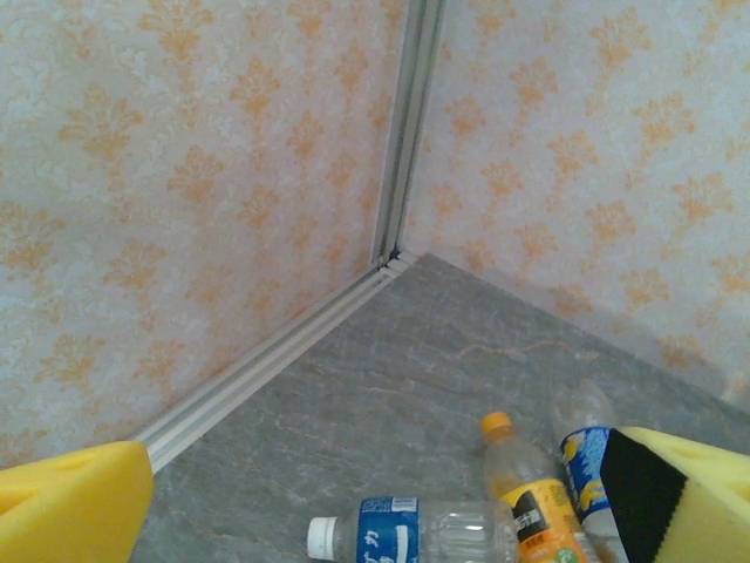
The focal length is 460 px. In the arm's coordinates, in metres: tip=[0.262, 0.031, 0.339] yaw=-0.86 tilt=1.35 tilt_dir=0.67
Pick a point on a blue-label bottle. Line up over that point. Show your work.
Blue-label bottle: pixel (411, 534)
Spot straight below the gripper: below the picture
Offset right in the picture ≈ 0.066 m
Offset up in the picture ≈ 0.099 m
Picture right, in the arm's axes = (cos(yaw), sin(yaw)) = (cos(-0.86), sin(-0.86)) = (0.652, -0.758)
Picture up, in the arm's axes = (-sin(yaw), cos(yaw)) = (0.758, 0.652)
Move = offset right * picture right + offset up * picture up = 0.066 * (0.652, -0.758) + 0.099 * (0.758, 0.652) = (0.118, 0.015) m
Target = tip + move = (0.262, 0.031) + (0.118, 0.015) = (0.380, 0.046) m
Length of the move = sqrt(0.118^2 + 0.015^2) = 0.119 m
Lined up before moving (within 0.02 m)? 0.119 >= 0.02, so no
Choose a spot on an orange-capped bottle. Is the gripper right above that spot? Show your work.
Orange-capped bottle: pixel (527, 500)
Spot straight below the gripper: below the picture
Offset right in the picture ≈ 0.167 m
Offset up in the picture ≈ 0.133 m
Picture right, in the arm's axes = (cos(yaw), sin(yaw)) = (cos(-0.86), sin(-0.86)) = (0.652, -0.758)
Picture up, in the arm's axes = (-sin(yaw), cos(yaw)) = (0.758, 0.652)
Move = offset right * picture right + offset up * picture up = 0.167 * (0.652, -0.758) + 0.133 * (0.758, 0.652) = (0.210, -0.040) m
Target = tip + move = (0.262, 0.031) + (0.210, -0.040) = (0.472, -0.009) m
Length of the move = sqrt(0.210^2 + (-0.040)^2) = 0.214 m
Lined up (within 0.02 m)? 0.214 >= 0.02, so no
